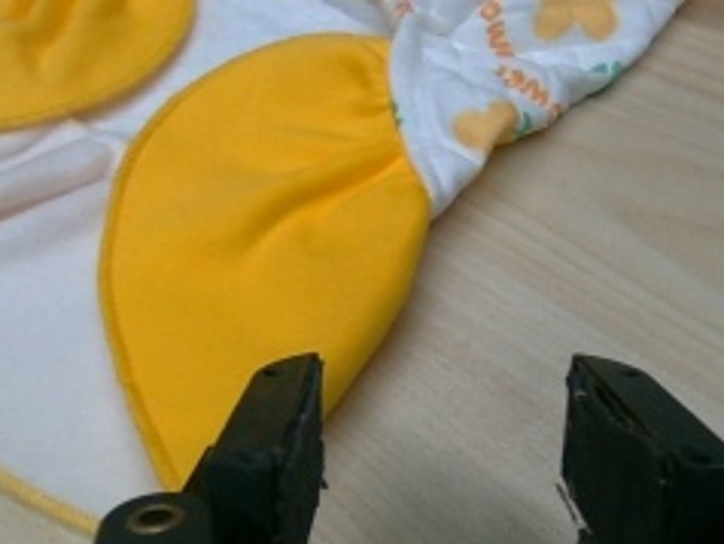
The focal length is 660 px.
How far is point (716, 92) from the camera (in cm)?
17.8
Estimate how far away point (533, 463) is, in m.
0.13
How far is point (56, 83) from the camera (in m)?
0.18
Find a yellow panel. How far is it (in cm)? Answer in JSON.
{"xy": [263, 214], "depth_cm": 15.2}
